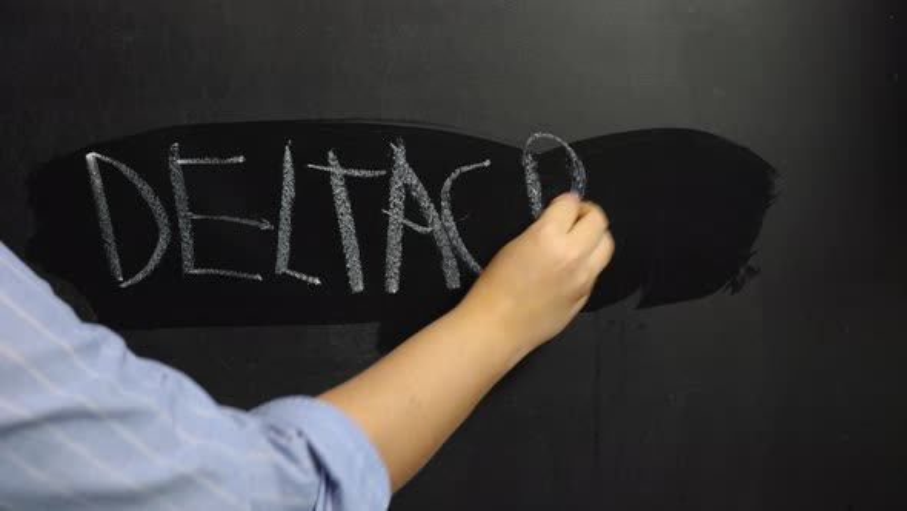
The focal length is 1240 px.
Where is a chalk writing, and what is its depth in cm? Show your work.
Position in the image: (345, 213)
Endpoints: (100, 222), (584, 185)
Apparent span = √((584 − 100)² + (222 − 185)²) = 485 px
Actual span ≈ 39.9 cm
Depth = focal length × actual span ÷ apparent span = 1240 × 39.9 ÷ 485 = 102.0 cm
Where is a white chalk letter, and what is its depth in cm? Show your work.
Position in the image: (109, 223)
Endpoints: (102, 154), (146, 276)
Apparent span = √((146 − 102)² + (276 − 154)²) = 130 px
Actual span ≈ 10.5 cm
Depth = focal length × actual span ÷ apparent span = 1240 × 10.5 ÷ 130 = 100.2 cm
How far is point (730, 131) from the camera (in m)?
1.028
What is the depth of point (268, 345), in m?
1.036
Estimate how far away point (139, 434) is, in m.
0.702
